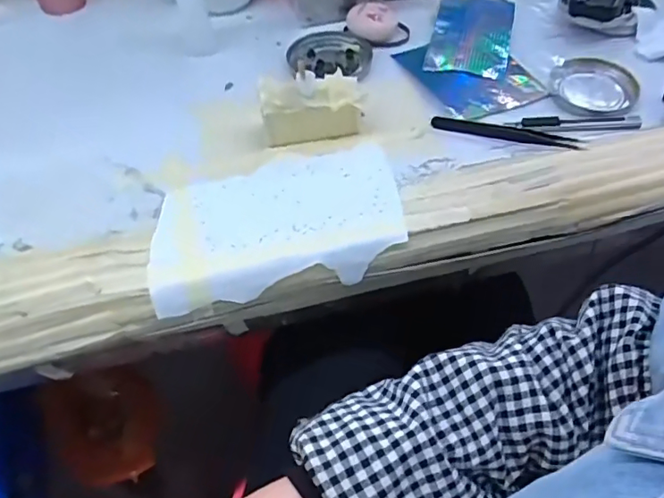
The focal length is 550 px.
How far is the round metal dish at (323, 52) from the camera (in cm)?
52.7
